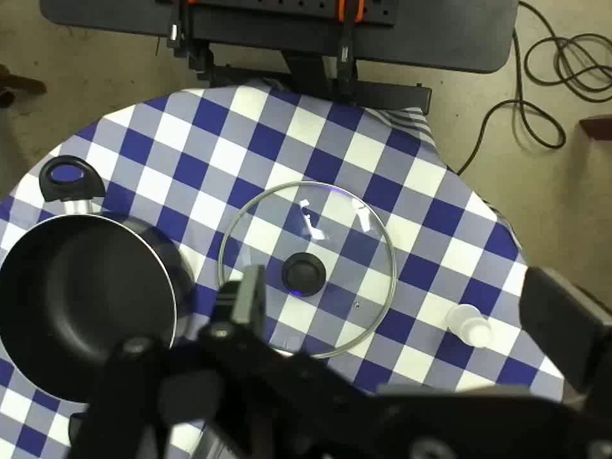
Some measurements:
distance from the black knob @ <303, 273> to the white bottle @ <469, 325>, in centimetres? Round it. 20 cm.
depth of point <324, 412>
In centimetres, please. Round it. 8 cm.
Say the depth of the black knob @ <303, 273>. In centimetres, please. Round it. 58 cm.
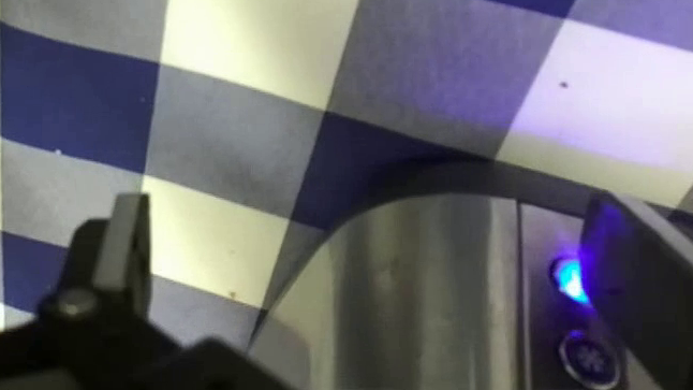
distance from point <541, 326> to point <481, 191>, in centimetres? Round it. 3 cm.
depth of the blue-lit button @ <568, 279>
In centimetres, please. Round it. 16 cm.
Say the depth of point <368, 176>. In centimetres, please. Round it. 21 cm.
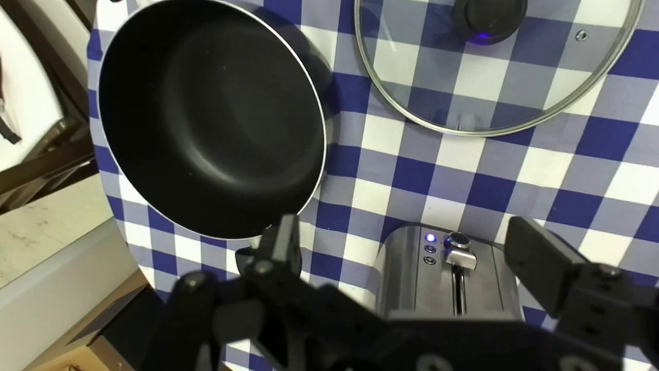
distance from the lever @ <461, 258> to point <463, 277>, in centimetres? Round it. 2 cm.
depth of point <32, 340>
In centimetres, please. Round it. 112 cm.
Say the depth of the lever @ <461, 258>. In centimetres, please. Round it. 37 cm.
